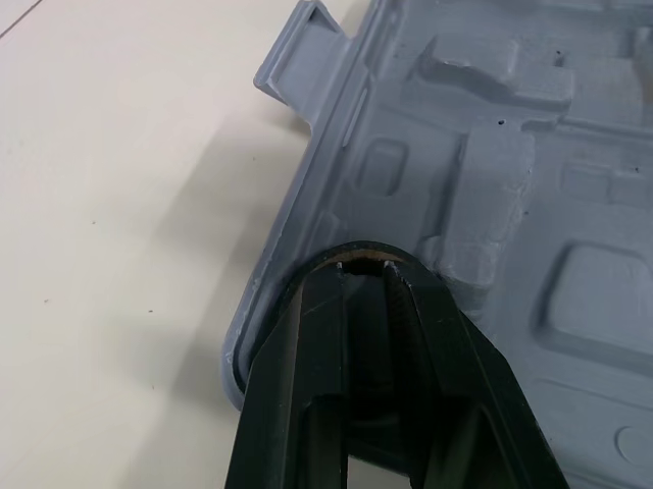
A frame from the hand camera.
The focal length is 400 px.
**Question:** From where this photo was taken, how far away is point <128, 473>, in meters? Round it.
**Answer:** 0.10

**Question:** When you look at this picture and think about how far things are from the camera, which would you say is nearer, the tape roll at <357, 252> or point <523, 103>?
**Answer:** tape roll at <357, 252>

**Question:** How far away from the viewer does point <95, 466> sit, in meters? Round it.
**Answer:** 0.10

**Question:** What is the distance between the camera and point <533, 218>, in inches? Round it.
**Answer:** 4

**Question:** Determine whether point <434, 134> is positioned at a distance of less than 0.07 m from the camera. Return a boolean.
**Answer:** False

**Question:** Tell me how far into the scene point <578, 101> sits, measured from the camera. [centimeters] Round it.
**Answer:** 13

